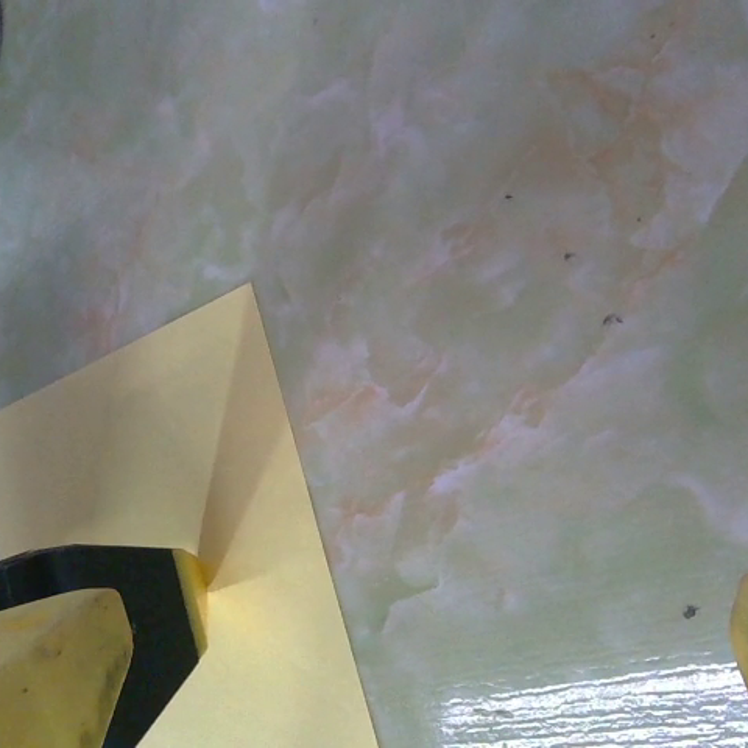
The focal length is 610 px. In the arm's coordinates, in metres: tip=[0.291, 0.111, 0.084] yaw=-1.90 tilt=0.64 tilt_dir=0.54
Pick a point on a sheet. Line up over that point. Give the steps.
Sheet: at (265, 515)
Where the gripper would land: (567, 505)
Error right in the picture ≈ -0.102 m
Error up in the picture ≈ -0.013 m
Picture right, in the arm's axes = (cos(yaw), sin(yaw)) = (cos(-1.90), sin(-1.90)) = (-0.323, -0.946)
Picture up, in the arm's axes = (-sin(yaw), cos(yaw)) = (0.946, -0.323)
Move = error right · picture right + error up · picture up = -0.102 · (-0.323, -0.946) + (-0.013) · (0.946, -0.323) = (0.021, 0.101) m
Target = tip + move = (0.291, 0.111) + (0.021, 0.101) = (0.312, 0.212) m
Length of the move = √(0.021² + 0.101²) = 0.103 m
Lined up to begin with (within 0.02 m)? 0.103 ≥ 0.02, so no
